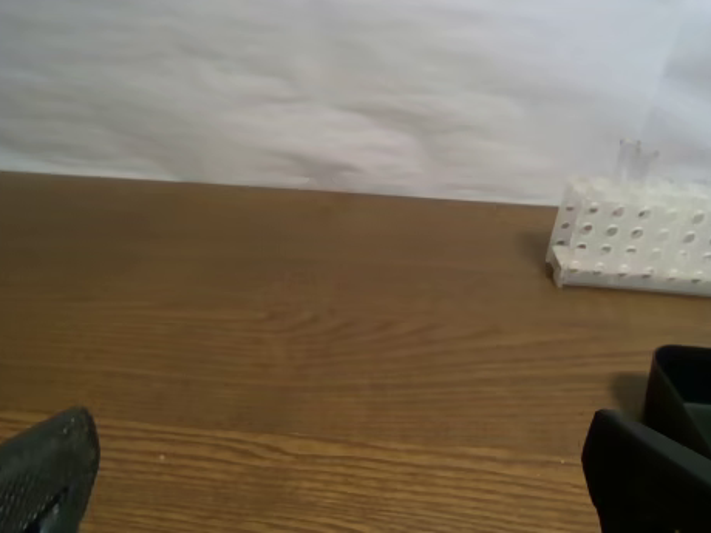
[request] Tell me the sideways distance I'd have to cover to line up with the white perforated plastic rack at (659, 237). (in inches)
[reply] right by 10.7in
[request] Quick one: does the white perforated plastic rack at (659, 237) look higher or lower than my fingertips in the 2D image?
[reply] higher
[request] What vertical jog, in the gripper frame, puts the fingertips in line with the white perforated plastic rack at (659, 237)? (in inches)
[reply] down by 4.1in
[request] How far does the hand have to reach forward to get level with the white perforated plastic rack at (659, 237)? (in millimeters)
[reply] 334mm
